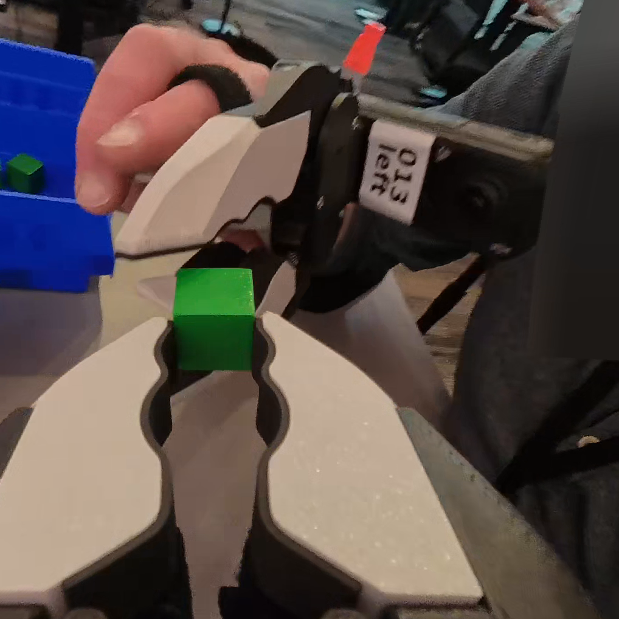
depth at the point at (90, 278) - 0.411 m
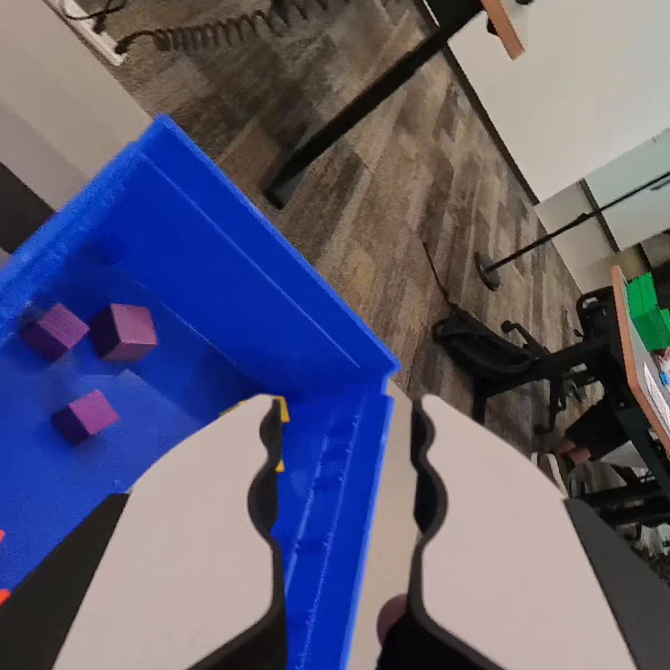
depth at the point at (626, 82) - 3.997 m
